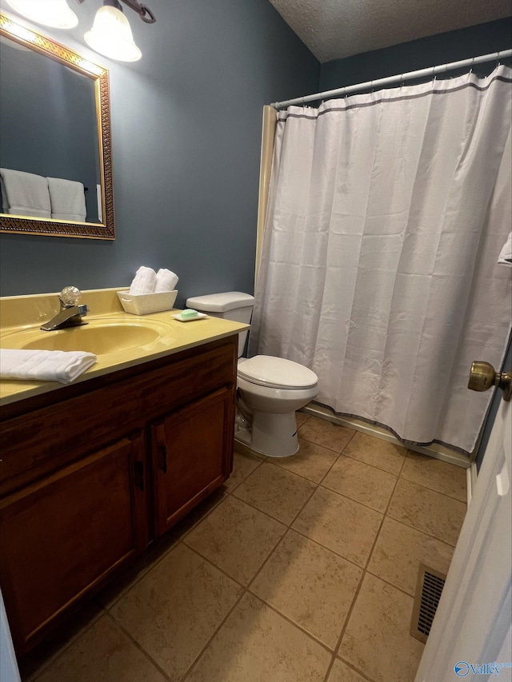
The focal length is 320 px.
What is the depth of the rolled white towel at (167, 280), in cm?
139.0
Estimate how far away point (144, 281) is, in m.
1.318
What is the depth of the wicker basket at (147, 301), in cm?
130.5
